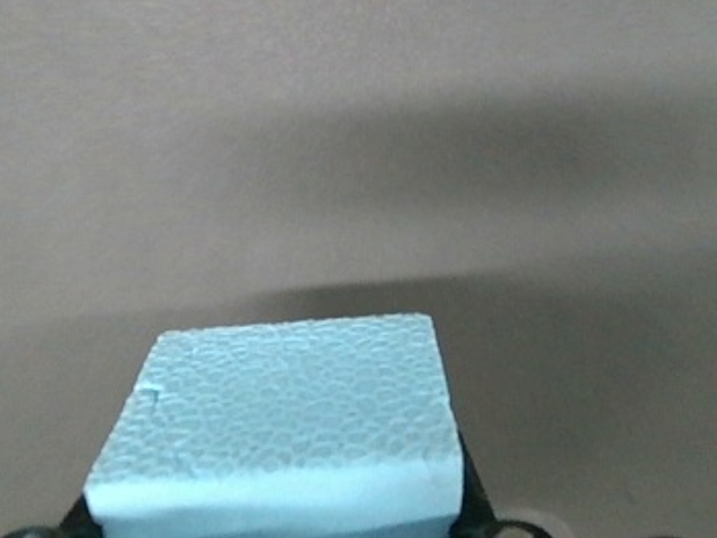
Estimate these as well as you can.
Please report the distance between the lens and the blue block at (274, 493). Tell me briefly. I'd say 0.12 metres.
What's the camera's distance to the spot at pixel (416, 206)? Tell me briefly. About 0.22 metres from the camera.
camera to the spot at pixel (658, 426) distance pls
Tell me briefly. Maybe 0.24 metres.
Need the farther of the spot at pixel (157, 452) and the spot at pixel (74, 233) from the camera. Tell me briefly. It's the spot at pixel (74, 233).
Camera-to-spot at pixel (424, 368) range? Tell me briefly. Its depth is about 0.15 metres.
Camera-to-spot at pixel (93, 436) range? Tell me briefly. It's roughly 0.24 metres from the lens.
